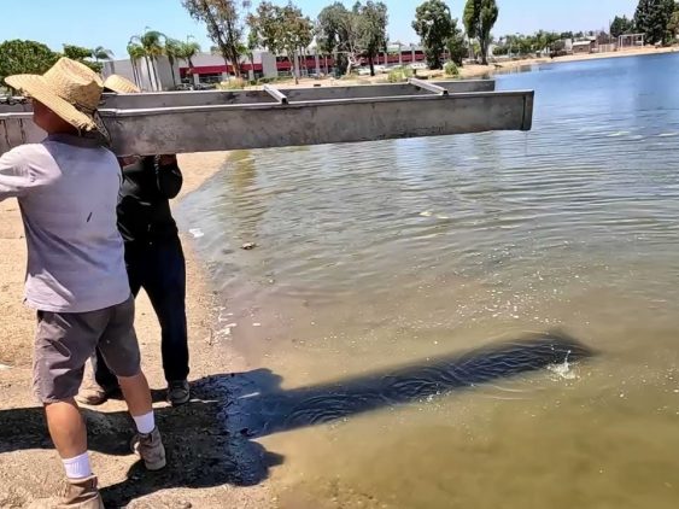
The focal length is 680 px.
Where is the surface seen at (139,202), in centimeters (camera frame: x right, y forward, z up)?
(-128, 440, 34)

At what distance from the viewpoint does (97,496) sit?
11.1 feet

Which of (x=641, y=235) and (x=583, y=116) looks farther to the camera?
(x=583, y=116)

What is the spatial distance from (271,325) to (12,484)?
3438 mm

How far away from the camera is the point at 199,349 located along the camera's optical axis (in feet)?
20.5

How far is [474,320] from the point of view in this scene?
6.46 metres

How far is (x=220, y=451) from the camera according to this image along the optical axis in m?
4.40

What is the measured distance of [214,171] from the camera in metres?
19.1

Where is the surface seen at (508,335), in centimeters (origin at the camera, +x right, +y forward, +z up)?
(152, 604, -73)

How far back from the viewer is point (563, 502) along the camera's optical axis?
3821 mm

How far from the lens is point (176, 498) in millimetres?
3756

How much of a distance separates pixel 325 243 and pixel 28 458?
6.29 m

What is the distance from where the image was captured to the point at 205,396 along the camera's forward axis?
5.22 metres

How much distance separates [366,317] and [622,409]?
109 inches

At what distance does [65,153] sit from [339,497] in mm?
2412

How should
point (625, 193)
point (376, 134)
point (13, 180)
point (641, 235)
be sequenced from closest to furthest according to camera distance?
point (13, 180), point (376, 134), point (641, 235), point (625, 193)

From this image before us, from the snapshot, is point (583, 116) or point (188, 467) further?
point (583, 116)

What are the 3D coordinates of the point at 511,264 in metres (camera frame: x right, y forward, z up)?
(2.04, 7.96, -0.12)

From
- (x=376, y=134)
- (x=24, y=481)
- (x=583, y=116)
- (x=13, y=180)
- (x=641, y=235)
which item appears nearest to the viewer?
(x=13, y=180)

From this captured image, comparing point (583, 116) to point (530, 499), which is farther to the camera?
point (583, 116)

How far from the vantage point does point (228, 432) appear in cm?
468

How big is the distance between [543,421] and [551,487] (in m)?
0.72

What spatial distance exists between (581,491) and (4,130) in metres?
3.82
